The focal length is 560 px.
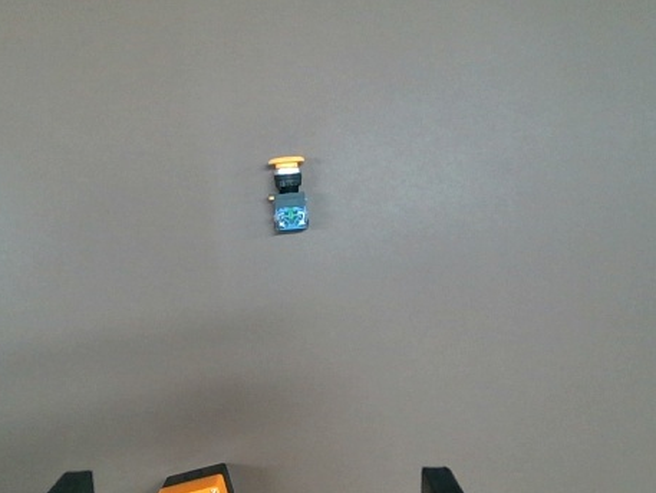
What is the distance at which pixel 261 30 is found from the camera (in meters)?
0.603

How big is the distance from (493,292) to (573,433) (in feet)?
0.602

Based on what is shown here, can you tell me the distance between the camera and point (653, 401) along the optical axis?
62.6 centimetres

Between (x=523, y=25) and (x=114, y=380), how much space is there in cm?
58.9

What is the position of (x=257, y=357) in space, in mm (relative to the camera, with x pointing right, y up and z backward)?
(-78, -123, -607)

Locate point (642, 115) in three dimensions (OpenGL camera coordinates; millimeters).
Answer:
(337, 139, -621)

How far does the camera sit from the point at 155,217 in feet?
1.971

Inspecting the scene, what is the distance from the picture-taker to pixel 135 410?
60.1 centimetres

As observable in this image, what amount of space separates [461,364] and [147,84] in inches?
18.10

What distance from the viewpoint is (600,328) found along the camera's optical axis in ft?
2.043

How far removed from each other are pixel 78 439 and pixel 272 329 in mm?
253

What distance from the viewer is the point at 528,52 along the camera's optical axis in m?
0.615

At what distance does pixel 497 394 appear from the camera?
619mm

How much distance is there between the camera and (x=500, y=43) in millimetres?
614

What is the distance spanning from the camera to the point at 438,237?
0.614 meters

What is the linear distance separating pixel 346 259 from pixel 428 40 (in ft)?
0.816

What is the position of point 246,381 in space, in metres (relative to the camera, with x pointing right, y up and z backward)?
(-0.091, -0.150, -0.606)

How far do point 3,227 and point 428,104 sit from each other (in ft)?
1.589
